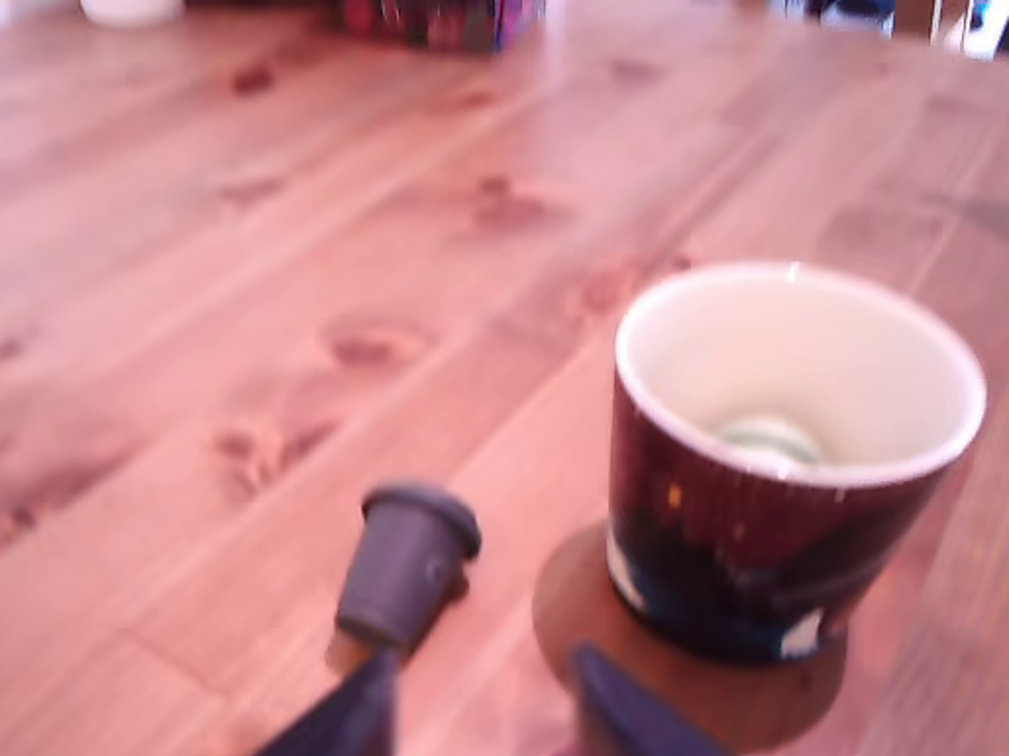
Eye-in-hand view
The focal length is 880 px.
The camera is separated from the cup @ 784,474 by 18.2 centimetres.
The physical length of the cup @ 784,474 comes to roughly 10.4 centimetres.
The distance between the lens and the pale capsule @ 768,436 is 24.9 centimetres.
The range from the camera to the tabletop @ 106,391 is 32.6 centimetres.
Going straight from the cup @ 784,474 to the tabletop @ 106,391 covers 24.3 centimetres.
